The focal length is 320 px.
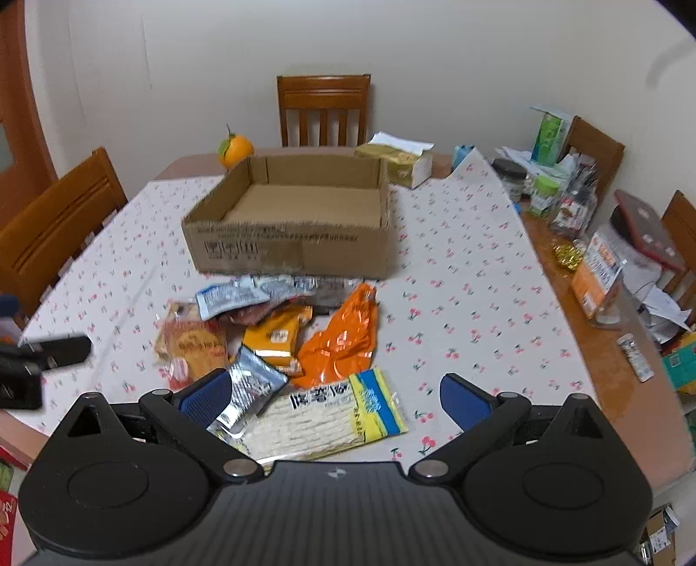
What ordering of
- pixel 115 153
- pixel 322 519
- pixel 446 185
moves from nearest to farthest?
pixel 322 519 → pixel 446 185 → pixel 115 153

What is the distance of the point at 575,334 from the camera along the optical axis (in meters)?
0.331

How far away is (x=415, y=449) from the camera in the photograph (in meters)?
0.248

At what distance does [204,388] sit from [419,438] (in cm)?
21.0

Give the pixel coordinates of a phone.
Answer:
[648,227]

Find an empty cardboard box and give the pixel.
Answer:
(296,218)

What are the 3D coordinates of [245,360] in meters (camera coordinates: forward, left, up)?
(0.283, 0.084, -0.056)

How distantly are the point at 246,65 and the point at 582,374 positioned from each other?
1504mm

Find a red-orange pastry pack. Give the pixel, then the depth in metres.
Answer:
[196, 344], 0.284 metres

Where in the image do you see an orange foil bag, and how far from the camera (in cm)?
(344, 340), 30.8 cm

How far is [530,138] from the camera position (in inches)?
47.32

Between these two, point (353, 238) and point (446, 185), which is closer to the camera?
point (353, 238)

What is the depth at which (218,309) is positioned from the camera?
30.0 cm

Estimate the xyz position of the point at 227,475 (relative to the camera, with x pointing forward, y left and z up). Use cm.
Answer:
(5.3, 2.1, -3.4)

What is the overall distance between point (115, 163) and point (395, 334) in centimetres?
187.7

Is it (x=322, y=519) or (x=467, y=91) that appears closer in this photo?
(x=322, y=519)

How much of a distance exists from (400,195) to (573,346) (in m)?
0.388

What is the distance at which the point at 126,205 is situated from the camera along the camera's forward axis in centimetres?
62.8

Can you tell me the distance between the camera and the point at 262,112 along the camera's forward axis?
1248mm

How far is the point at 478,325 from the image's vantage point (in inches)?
13.63

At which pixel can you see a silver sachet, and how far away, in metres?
(252, 388), 0.266 metres

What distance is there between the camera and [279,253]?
377mm

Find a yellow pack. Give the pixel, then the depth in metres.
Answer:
(274, 335), 0.304 metres
